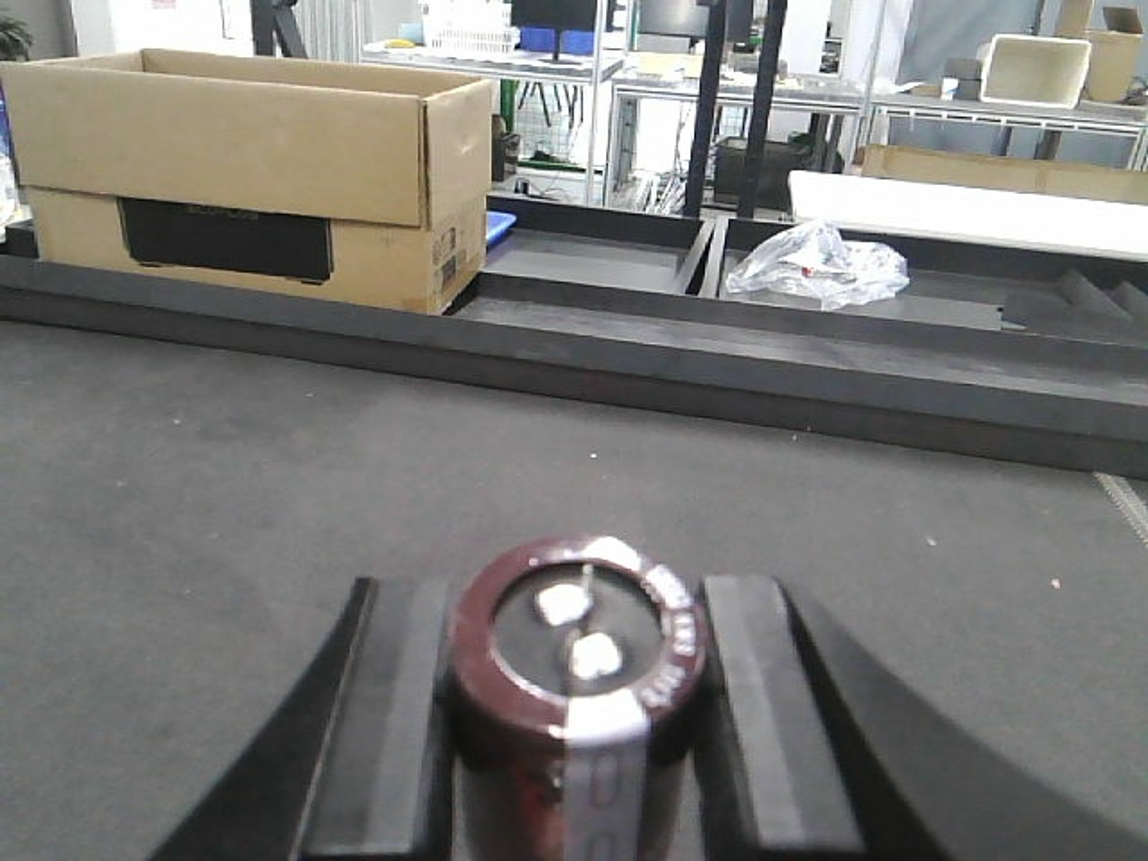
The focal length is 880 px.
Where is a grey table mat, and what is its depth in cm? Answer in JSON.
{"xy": [216, 469], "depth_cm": 78.0}
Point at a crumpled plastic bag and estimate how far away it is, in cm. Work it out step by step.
Position in the image: (817, 266)
Opposite edges: (749, 253), (907, 277)
Apparent size = √((907 − 749)² + (277 − 253)²) = 160 px
True size ≈ 27.8 cm
Depth = focal length × true size ÷ apparent size = 880 × 27.8 ÷ 160 = 152.9 cm
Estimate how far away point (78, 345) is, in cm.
100.6
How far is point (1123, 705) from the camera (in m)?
0.58
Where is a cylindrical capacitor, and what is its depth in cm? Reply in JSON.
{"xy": [576, 668], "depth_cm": 9.5}
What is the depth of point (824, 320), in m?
1.14
